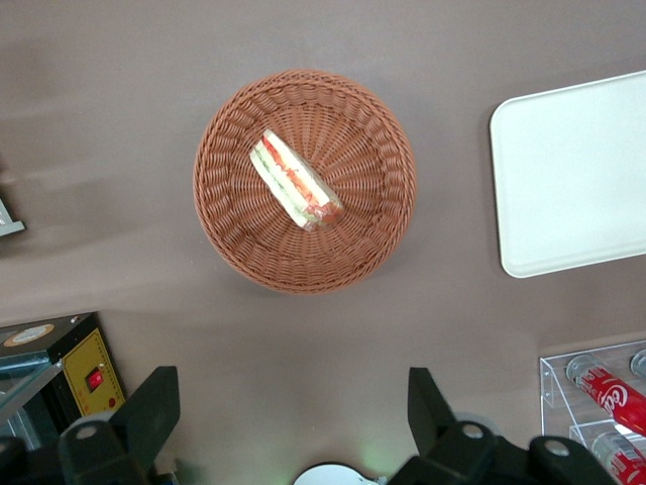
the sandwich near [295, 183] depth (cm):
46.4
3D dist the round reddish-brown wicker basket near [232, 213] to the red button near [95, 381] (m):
0.329
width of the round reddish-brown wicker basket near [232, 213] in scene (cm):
28.9
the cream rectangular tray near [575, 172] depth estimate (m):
0.569
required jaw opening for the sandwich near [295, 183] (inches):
2.1
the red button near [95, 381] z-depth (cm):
58.4
